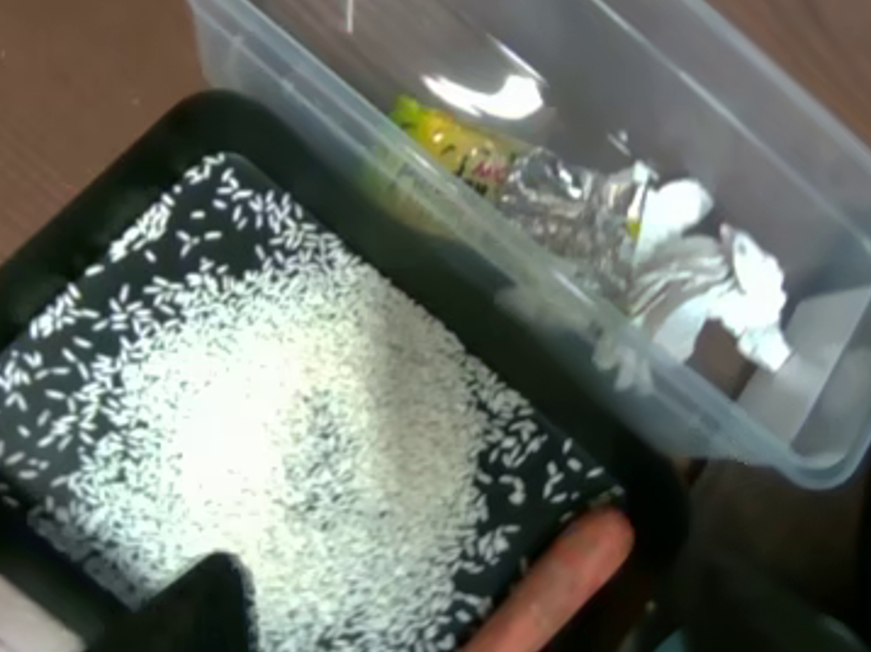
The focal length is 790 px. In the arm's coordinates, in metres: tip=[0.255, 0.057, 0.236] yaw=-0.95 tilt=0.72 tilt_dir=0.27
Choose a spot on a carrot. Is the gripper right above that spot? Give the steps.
Carrot: pixel (565, 577)
Where the gripper would land: (285, 516)
Error right in the picture ≈ 0.112 m
Error up in the picture ≈ -0.024 m
Picture right, in the arm's axes = (cos(yaw), sin(yaw)) = (cos(-0.95), sin(-0.95)) = (0.582, -0.813)
Picture up, in the arm's axes = (-sin(yaw), cos(yaw)) = (0.813, 0.582)
Move = error right × picture right + error up × picture up = 0.112 × (0.582, -0.813) + (-0.024) × (0.813, 0.582) = (0.046, -0.105) m
Target = tip + move = (0.255, 0.057) + (0.046, -0.105) = (0.301, -0.048) m
Distance to move = √(0.046² + (-0.105)²) = 0.115 m
Lined up (within 0.02 m)? 0.115 ≥ 0.02, so no
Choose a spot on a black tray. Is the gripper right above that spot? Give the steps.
Black tray: pixel (215, 125)
Where the gripper would land: (285, 516)
Error right in the picture ≈ -0.039 m
Error up in the picture ≈ 0.159 m
Picture right, in the arm's axes = (cos(yaw), sin(yaw)) = (cos(-0.95), sin(-0.95)) = (0.582, -0.813)
Picture up, in the arm's axes = (-sin(yaw), cos(yaw)) = (0.813, 0.582)
Move = error right × picture right + error up × picture up = -0.039 × (0.582, -0.813) + 0.159 × (0.813, 0.582) = (0.107, 0.124) m
Target = tip + move = (0.255, 0.057) + (0.107, 0.124) = (0.362, 0.181) m
Distance to move = √(0.107² + 0.124²) = 0.164 m
Lined up (within 0.02 m)? 0.164 ≥ 0.02, so no
